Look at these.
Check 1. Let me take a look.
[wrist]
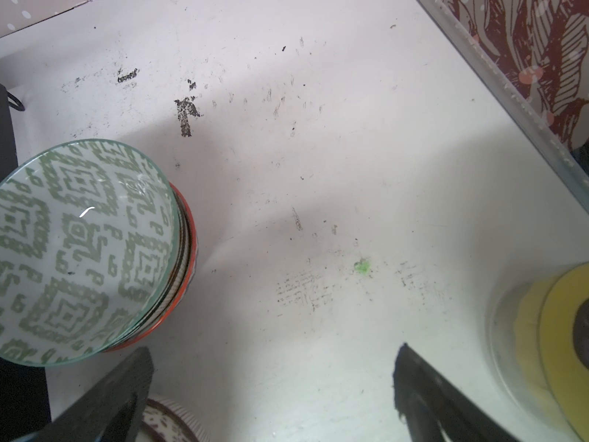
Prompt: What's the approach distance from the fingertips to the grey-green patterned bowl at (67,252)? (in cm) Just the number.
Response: 8.6

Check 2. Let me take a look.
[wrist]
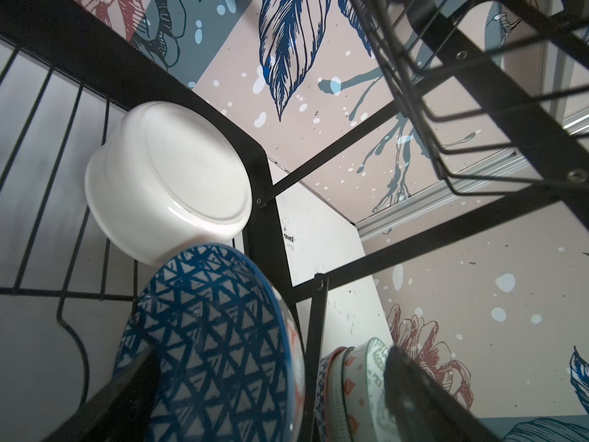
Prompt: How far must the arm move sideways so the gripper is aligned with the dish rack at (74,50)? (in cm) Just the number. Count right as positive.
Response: -13.7

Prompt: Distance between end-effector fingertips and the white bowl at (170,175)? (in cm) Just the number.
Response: 10.8

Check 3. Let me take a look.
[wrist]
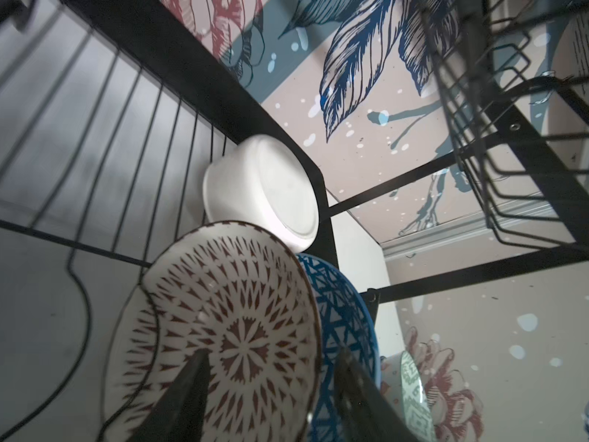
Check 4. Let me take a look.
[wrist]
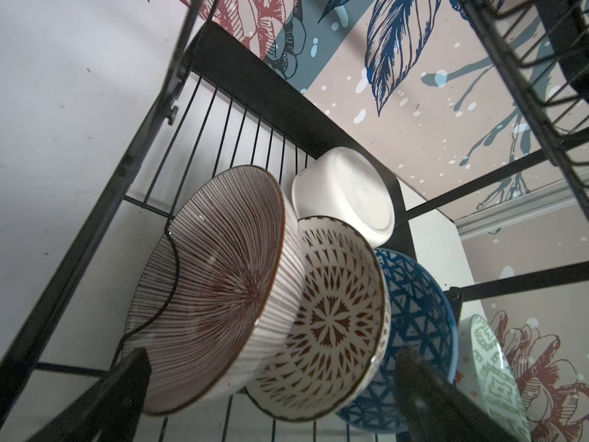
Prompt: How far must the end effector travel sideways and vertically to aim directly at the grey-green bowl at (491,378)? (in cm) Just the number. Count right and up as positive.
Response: [+24.3, -18.5]

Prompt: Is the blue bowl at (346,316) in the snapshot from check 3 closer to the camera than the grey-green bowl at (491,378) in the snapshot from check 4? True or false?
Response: True.

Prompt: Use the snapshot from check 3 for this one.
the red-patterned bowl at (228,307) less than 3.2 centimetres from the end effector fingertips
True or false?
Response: False.

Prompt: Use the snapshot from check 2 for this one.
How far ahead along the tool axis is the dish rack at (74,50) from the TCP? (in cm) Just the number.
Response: 14.6

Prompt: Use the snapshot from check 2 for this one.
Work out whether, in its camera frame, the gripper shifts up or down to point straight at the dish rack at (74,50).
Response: up

